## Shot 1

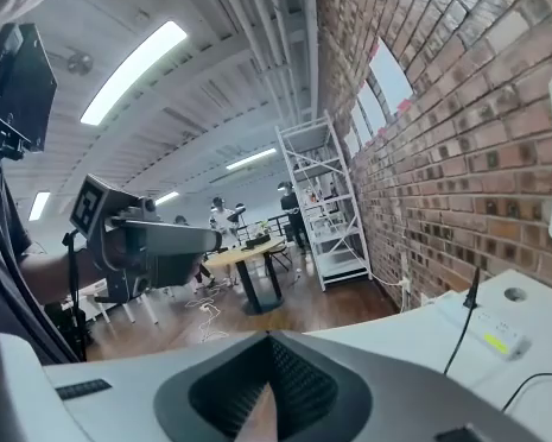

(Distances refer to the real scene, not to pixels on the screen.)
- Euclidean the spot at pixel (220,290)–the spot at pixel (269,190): 2.63 meters
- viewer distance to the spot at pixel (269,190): 4.46 meters
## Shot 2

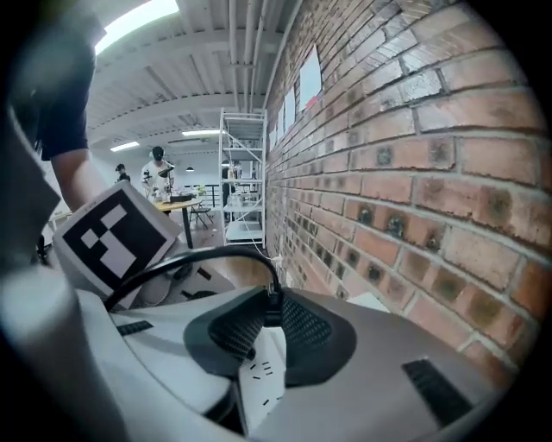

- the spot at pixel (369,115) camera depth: 0.20 meters
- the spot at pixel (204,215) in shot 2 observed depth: 3.33 meters
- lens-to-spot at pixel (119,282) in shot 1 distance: 0.16 meters
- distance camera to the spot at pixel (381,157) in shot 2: 0.20 meters
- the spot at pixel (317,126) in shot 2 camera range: 0.42 meters
